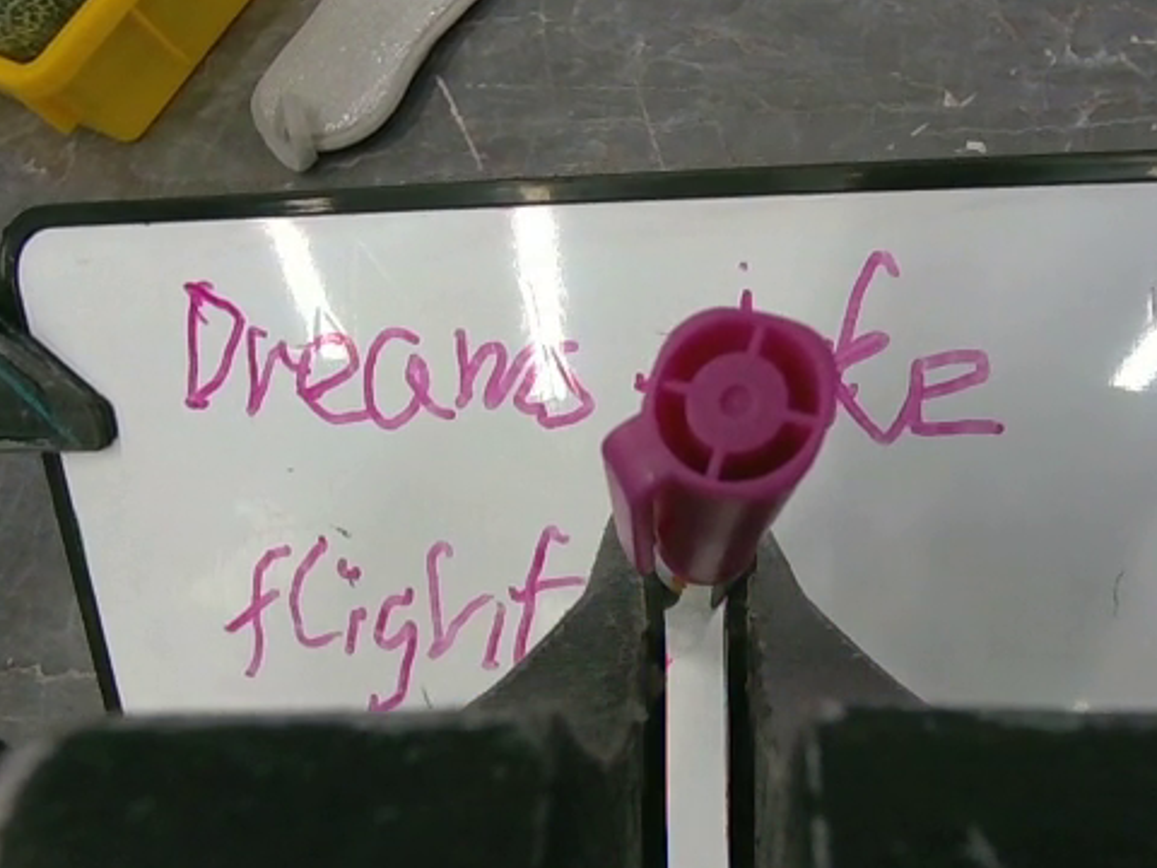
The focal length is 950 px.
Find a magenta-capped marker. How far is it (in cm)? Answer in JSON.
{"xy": [736, 415], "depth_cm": 6.4}
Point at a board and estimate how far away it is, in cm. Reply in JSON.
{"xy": [367, 391], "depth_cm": 21.8}
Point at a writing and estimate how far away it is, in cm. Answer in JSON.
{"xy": [415, 620], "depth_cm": 23.3}
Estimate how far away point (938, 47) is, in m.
0.381
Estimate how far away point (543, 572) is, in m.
0.219
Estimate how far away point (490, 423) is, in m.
0.212
